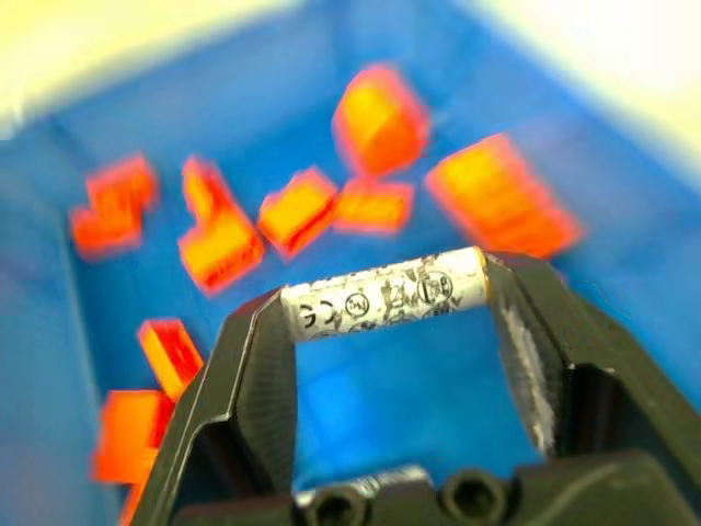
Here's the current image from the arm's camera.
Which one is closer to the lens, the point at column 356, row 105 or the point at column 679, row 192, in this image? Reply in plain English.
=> It looks like the point at column 679, row 192 is nearer.
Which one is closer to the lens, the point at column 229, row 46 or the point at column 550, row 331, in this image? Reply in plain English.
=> The point at column 550, row 331 is closest.
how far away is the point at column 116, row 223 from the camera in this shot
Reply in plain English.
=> 209 millimetres, roughly.
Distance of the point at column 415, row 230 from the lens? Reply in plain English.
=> It's about 191 millimetres away.
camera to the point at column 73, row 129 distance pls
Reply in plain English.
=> About 196 millimetres.
